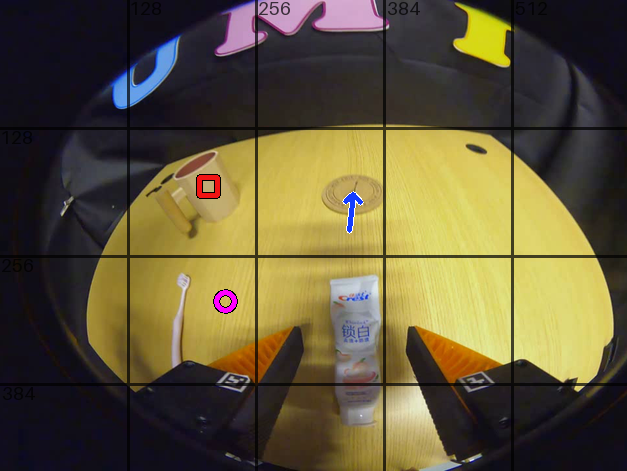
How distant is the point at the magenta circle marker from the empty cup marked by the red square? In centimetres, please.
17.9cm
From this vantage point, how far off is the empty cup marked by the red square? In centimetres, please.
27.4cm
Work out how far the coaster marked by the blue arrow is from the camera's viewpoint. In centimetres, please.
30.6cm
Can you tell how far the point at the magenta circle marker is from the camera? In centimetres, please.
22.3cm
